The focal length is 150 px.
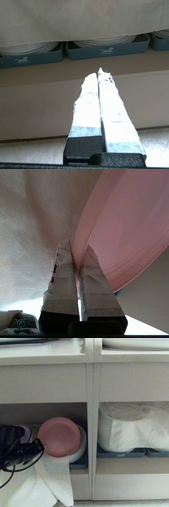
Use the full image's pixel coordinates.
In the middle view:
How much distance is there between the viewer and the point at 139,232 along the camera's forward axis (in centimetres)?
21.7

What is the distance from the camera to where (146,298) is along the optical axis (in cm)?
29.1

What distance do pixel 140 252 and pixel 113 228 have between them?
3.01 inches

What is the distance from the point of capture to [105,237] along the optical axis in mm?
177

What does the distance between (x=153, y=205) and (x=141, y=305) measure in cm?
18.0

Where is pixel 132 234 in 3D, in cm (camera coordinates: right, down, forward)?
(6.3, -2.5, 21.1)

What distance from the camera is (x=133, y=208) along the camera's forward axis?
18.5cm

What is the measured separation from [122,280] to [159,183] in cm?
12.8

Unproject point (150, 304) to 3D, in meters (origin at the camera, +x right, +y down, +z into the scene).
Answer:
(0.115, 0.090, 0.283)

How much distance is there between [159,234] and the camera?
232 millimetres

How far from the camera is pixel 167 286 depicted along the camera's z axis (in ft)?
0.899

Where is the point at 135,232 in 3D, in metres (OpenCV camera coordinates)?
(0.067, -0.028, 0.212)

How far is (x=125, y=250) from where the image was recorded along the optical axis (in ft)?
0.713

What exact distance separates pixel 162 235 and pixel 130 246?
0.175 ft

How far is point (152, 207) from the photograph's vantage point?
20.6 cm

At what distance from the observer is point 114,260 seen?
212mm
